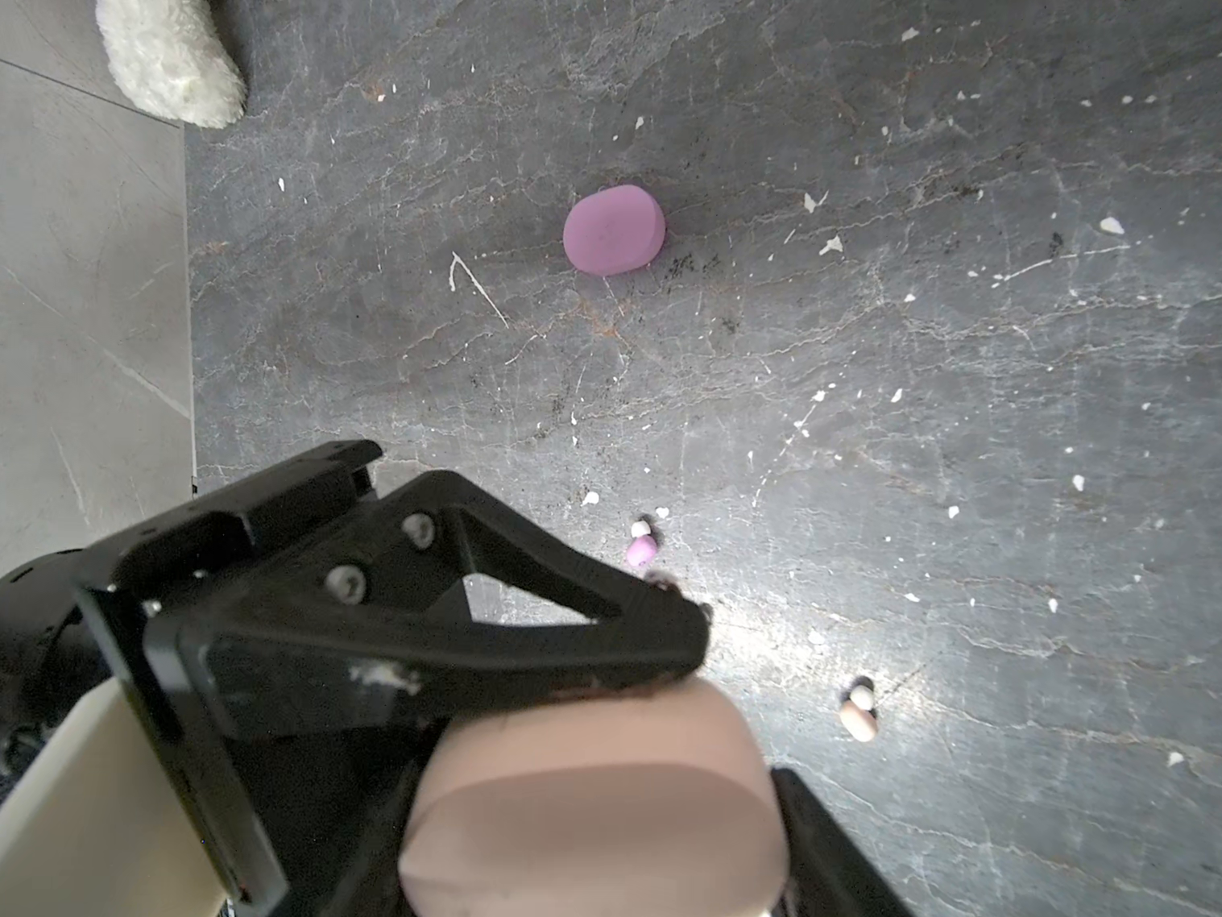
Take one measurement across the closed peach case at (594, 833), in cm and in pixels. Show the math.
Actual size ≈ 5.6 cm
Opposite edges: (399, 870), (775, 800)
Size in the image = sqrt((775 - 399)^2 + (870 - 800)^2) = 382 px
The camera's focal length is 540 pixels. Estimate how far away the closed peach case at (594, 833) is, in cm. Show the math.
Depth = focal length * actual size / size in the image = 540 * 5.6 / 382 = 7.9 cm
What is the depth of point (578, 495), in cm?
37.5
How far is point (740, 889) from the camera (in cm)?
7.9
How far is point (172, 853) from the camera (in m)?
0.10
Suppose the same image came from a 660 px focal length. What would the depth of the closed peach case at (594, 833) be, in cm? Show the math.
Depth = focal length * actual size / size in the image = 660 * 5.6 / 382 = 9.7 cm
